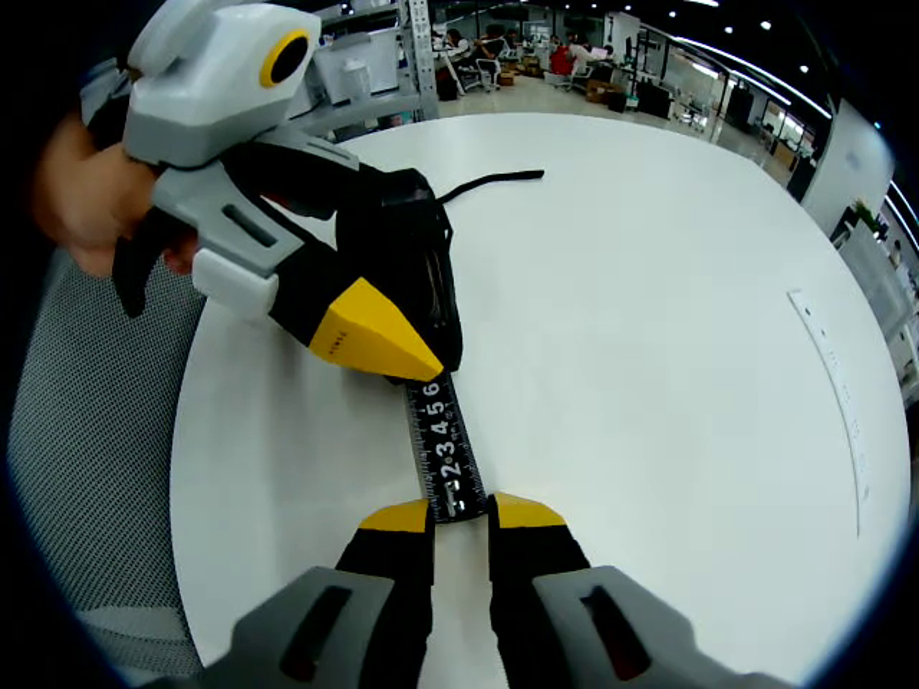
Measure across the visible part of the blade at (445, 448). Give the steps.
Real span ≈ 2.2 cm
Opposite edges: (418, 457), (468, 442)
Span in pixels = sqrt((468 - 418)^2 + (457 - 442)^2) = 52 px
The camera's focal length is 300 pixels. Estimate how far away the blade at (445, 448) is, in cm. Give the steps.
Depth = focal length * real span / span in pixels = 300 * 2.2 / 52 = 12.7 cm
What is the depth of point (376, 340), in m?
0.098
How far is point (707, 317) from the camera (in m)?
0.163
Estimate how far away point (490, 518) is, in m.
0.099
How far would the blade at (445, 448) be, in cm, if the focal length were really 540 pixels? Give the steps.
Depth = focal length * real span / span in pixels = 540 * 2.2 / 52 = 22.8 cm
